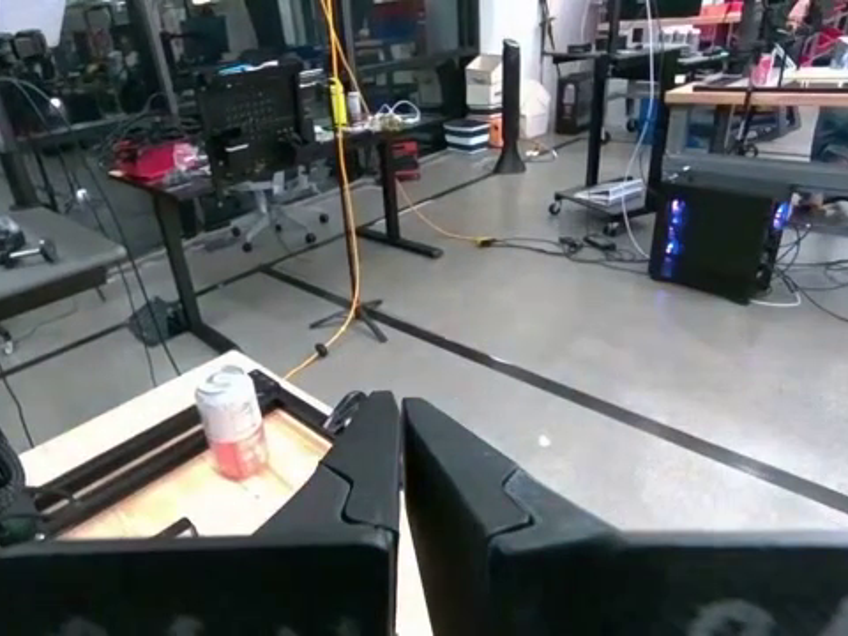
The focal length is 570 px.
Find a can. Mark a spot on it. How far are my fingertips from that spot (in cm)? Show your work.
Where the fingertips would meet: at (412, 414), depth ≈ 10.9 cm
Can: at (227, 403), depth ≈ 61.4 cm
Ahead = object depth - fingertip depth = 61.4 - 10.9 = 50.5 cm
Right of the fingertips ≈ -15.1 cm
Down from the fingertips ≈ 7.4 cm
Distance = √(ahead² + right² + down²) = √(50.5² + (-15.1)² + 7.4²) = 53.2 cm
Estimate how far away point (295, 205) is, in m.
4.225
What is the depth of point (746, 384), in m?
2.060
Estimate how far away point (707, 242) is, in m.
2.644
